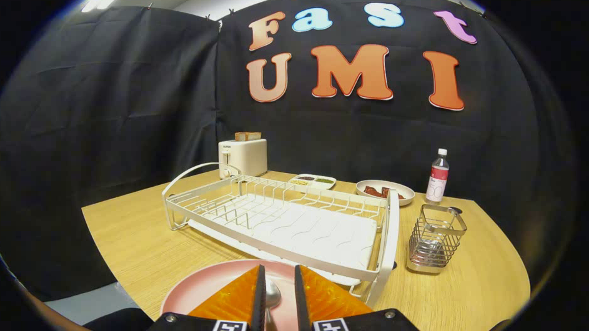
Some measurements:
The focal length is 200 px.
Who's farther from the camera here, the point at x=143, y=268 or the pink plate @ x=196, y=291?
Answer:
point at x=143, y=268
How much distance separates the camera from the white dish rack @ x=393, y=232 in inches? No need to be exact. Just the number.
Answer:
7
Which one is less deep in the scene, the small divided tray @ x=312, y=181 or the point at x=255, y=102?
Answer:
small divided tray @ x=312, y=181
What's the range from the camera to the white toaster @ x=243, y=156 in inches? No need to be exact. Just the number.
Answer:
27
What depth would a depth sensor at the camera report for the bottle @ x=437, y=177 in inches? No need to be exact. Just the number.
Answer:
20
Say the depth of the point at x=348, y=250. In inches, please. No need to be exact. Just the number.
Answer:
12
